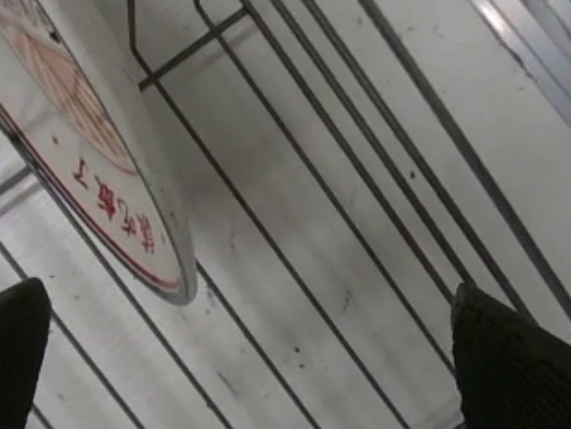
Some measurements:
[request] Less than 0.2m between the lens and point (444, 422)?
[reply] no
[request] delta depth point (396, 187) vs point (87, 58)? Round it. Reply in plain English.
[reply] It's 0.17m farther away.
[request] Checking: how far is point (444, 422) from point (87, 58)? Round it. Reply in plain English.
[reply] approx 0.25m
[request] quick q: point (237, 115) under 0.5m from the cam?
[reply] yes
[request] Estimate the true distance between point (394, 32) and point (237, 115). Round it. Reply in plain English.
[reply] ~0.07m
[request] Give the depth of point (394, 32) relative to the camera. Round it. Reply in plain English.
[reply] Looks like 0.31m.
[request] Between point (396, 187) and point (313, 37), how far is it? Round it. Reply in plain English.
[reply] I get 0.07m.
